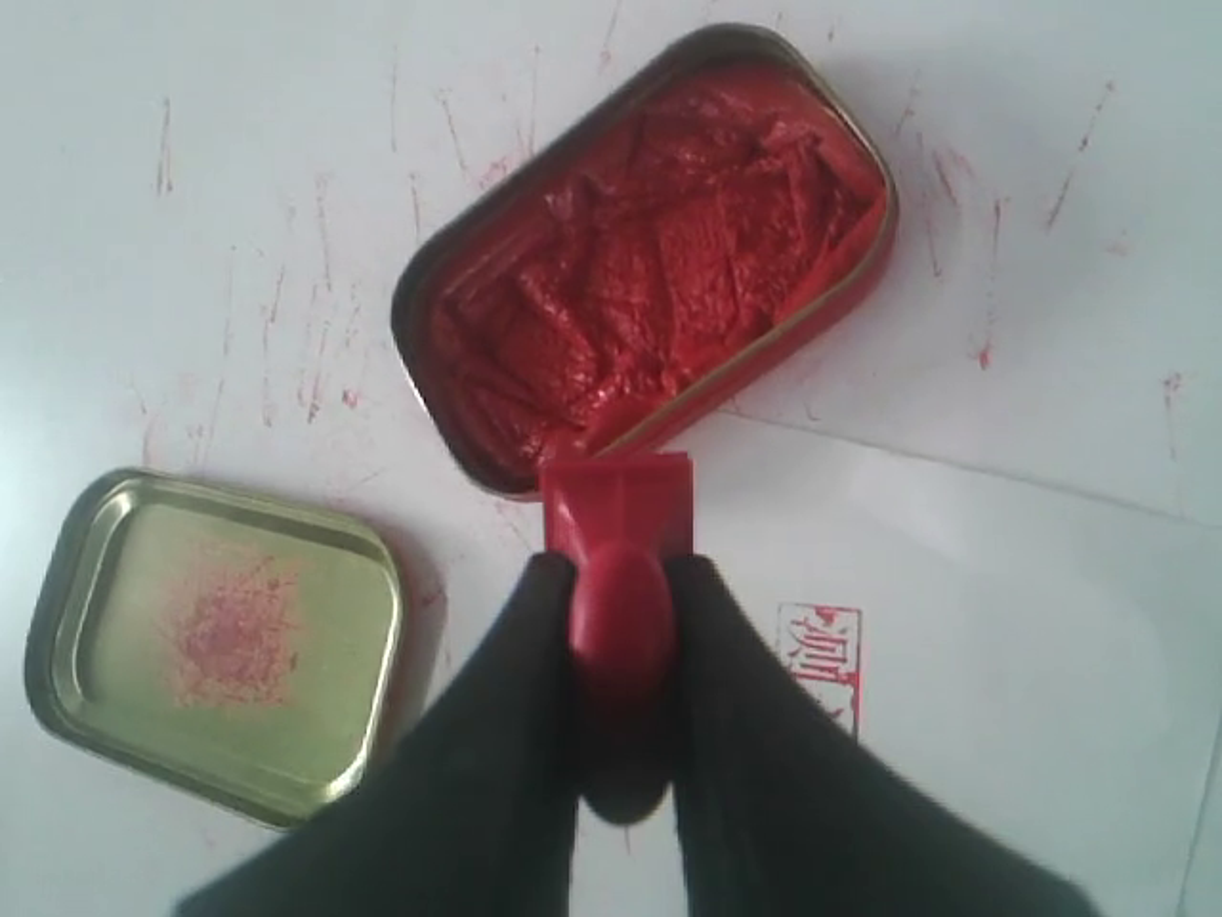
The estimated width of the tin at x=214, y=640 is 3.4 in.
